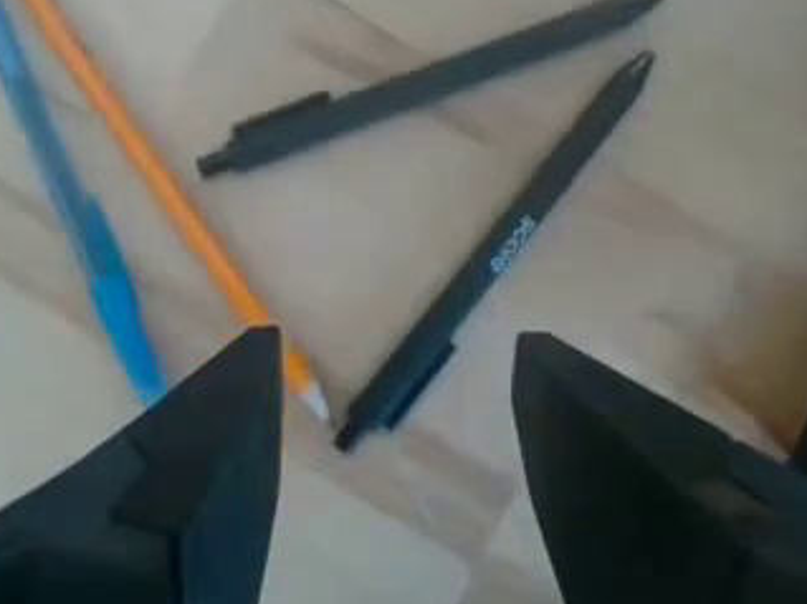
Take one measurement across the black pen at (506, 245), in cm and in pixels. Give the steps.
Actual span: about 14.7 cm
Edges: (344, 452), (654, 58)
Apparent span = sqrt((654 - 344)^2 + (452 - 58)^2) = 501 px
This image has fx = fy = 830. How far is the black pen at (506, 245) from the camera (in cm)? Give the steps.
Depth = focal length * actual span / apparent span = 830 * 14.7 / 501 = 24.4 cm
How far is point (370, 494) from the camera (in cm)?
23.4
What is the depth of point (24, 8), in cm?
23.8
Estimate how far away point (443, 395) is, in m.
0.237
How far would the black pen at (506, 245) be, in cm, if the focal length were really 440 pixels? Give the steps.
Depth = focal length * actual span / apparent span = 440 * 14.7 / 501 = 12.9 cm
